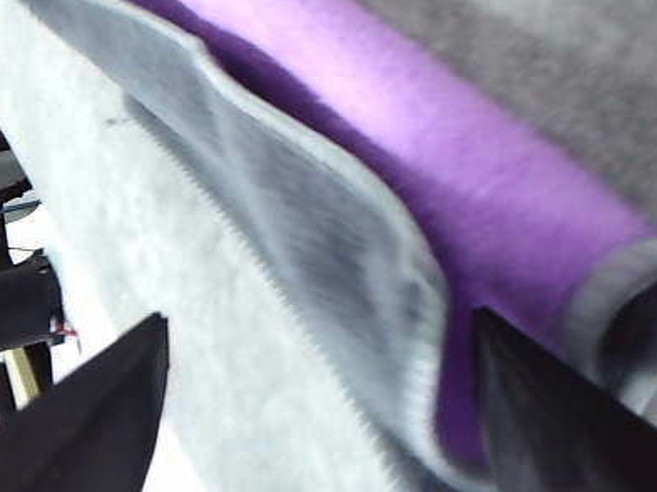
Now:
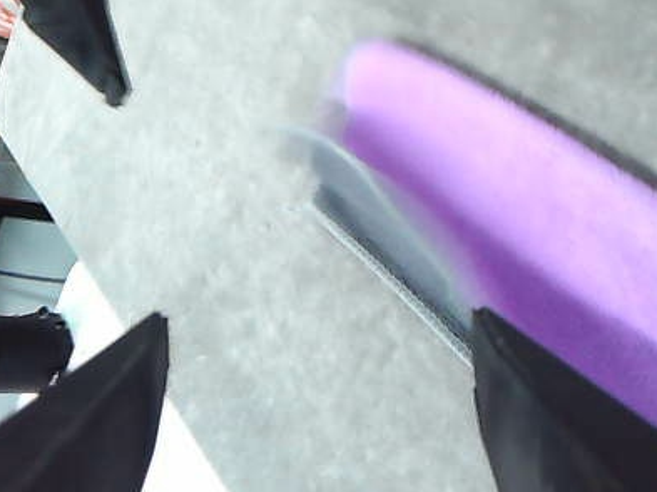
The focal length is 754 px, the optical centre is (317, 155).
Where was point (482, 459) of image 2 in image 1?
[331, 411]
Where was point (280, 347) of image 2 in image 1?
[165, 280]
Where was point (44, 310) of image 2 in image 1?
[38, 253]
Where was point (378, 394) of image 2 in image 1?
[238, 331]
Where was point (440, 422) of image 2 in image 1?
[289, 365]
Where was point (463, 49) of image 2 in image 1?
out of view
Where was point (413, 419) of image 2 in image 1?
[268, 361]
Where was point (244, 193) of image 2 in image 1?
[101, 104]
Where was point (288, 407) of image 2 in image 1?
[185, 348]
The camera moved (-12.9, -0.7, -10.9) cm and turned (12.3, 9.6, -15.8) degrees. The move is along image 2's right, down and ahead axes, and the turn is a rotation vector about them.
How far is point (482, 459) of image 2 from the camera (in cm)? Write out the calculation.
Same point in image 1: (331, 411)
Lens distortion: small
With the camera's turn undone = (331, 411) rotated by (-12.3, -9.6, 15.8) degrees = (96, 589)
Shift in x = 96 − 482 = -386 px
Pixels from centre = 96 − 317 = -221 px
Depth = (focal length × move right − pixels from centre × move ahead) / shift = (754 × (-12.9) − (-221) × (-10.9)) / (-386) = (-9726.6 − 2408.9) / (-386) = -12135.5 / (-386) = 31.4 cm
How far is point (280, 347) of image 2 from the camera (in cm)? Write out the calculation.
Same point in image 1: (165, 280)
Lens distortion: small
With the camera's turn undone = (165, 280) rotated by (-12.3, -9.6, 15.8) degrees = (-40, 394)
Shift in x = -40 − 280 = -320 px
Pixels from centre = -40 − 317 = -357 px
Depth = (focal length × move right − pixels from centre × move ahead) / shift = (754 × (-12.9) − (-357) × (-10.9)) / (-320) = (-9726.6 − 3891.3) / (-320) = -13617.9 / (-320) = 42.6 cm
